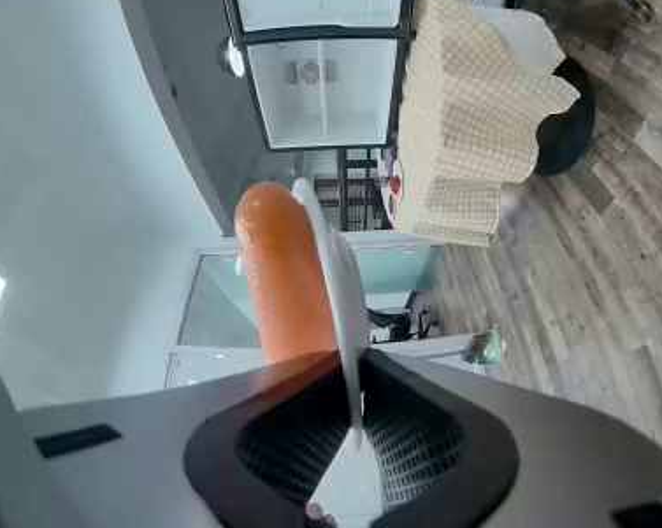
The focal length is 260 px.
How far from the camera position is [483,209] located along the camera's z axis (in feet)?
2.14

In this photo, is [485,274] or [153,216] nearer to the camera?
[485,274]

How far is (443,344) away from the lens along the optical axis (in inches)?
72.15

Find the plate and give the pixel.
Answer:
[345,313]

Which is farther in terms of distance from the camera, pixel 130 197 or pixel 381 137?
pixel 130 197

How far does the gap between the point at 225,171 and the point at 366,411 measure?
4498mm

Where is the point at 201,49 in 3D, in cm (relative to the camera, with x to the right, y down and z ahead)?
(-178.9, -270.1, 266.1)

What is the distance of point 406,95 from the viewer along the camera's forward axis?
2.172 feet

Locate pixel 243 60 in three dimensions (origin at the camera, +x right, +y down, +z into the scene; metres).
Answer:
(-0.260, -0.551, 0.598)

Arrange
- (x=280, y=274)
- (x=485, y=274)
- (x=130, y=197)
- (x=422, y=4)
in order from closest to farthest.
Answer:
1. (x=280, y=274)
2. (x=422, y=4)
3. (x=485, y=274)
4. (x=130, y=197)

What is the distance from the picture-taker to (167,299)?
7.323 feet

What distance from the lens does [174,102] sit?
4.970 feet

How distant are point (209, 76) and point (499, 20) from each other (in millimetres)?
3931

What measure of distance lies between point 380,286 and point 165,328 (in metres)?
2.20

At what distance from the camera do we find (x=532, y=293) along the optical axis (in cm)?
115.4

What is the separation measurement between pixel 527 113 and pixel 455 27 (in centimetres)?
25.5

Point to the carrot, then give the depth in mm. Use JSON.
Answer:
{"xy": [281, 267], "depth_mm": 98}

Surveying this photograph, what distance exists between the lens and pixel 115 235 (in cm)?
247.7

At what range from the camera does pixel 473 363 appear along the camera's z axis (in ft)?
5.90
